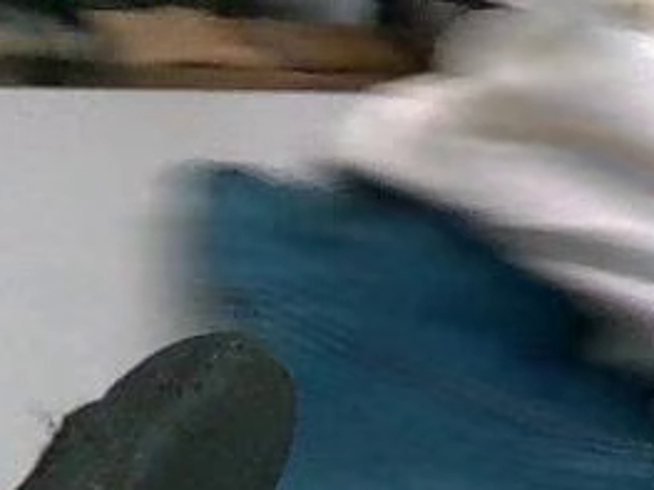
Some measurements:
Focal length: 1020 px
| true distance the spot at (461,145) to the spot at (414,200) | 41 millimeters |
| deeper of the spot at (414,200) and the spot at (187,356) | the spot at (414,200) |
| the spot at (239,242) depth (from camera) | 413 millimeters |
| closer to camera (the spot at (175,225) vs the spot at (506,125)) | the spot at (506,125) |
| 3D dist the spot at (175,225) to the spot at (187,356) | 388 millimeters |
